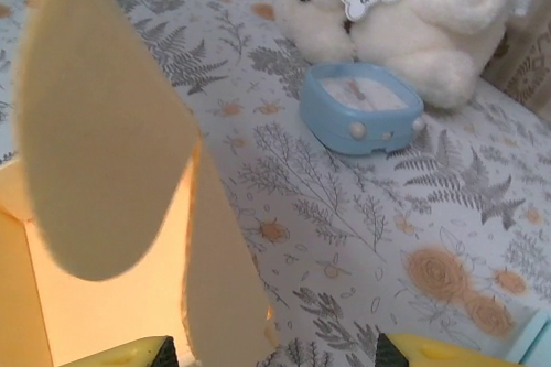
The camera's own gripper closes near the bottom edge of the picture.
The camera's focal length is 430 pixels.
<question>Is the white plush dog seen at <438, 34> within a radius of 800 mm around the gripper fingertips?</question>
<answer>Yes.</answer>
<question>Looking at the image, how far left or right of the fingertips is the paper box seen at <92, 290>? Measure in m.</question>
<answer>left: 0.097</answer>
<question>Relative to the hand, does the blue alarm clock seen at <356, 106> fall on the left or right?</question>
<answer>right</answer>
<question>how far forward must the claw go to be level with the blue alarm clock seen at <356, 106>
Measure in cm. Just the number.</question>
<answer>28.1</answer>
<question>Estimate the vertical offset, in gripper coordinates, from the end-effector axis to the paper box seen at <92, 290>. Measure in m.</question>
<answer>down: 0.073</answer>
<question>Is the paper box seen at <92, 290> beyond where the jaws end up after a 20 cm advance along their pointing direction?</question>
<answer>No.</answer>
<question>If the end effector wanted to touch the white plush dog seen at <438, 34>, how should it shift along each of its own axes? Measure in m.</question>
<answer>right: 0.147, then up: 0.037, then forward: 0.330</answer>
